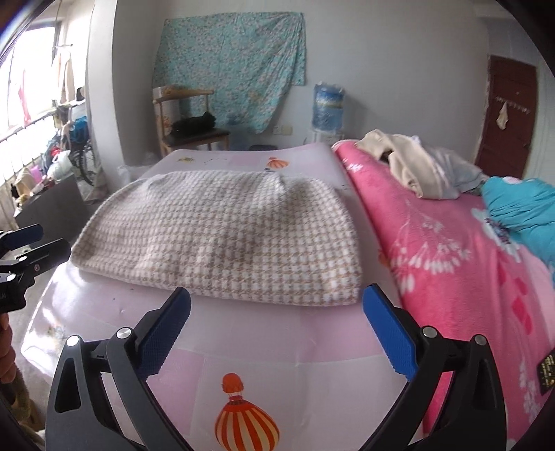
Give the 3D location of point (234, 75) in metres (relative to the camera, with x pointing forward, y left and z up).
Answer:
(1.435, 0.344, 1.304)

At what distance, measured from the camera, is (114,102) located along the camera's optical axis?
99.5 centimetres

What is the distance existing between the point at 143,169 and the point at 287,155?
4.089 ft

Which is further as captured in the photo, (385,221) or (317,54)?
(317,54)

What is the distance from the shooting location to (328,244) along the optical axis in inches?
10.79

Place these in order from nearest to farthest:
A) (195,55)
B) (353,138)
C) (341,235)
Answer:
1. (341,235)
2. (195,55)
3. (353,138)

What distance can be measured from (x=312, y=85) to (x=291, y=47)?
398 mm

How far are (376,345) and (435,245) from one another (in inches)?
7.82

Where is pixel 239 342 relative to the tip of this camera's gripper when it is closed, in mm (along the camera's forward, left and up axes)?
(78, 40, -87)

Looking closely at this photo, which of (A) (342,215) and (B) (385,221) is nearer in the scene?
(A) (342,215)

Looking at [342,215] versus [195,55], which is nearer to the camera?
[342,215]

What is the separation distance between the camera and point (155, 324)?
7.2 cm

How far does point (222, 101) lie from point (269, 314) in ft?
6.114

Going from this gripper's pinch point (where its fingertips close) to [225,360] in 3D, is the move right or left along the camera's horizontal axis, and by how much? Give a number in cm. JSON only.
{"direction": "left", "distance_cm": 5.3}

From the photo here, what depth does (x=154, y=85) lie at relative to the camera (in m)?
1.396

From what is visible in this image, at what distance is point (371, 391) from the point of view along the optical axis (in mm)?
157

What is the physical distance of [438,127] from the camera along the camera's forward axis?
1.603 m

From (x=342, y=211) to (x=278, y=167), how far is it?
0.319m

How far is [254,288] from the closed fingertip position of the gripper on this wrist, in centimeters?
11.1

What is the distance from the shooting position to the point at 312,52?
1318mm

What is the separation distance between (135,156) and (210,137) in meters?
0.762

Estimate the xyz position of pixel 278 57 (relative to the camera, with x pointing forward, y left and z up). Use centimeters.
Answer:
(134.6, -3.0, 143.2)

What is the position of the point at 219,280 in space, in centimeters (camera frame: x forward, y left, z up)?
(23.6, 6.4, -5.8)

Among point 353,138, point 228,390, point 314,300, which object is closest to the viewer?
point 228,390

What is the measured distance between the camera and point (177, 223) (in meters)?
0.279

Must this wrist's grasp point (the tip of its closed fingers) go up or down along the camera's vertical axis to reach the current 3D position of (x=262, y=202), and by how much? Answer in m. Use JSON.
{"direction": "up", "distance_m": 0.077}

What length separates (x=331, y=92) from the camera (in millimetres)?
1355
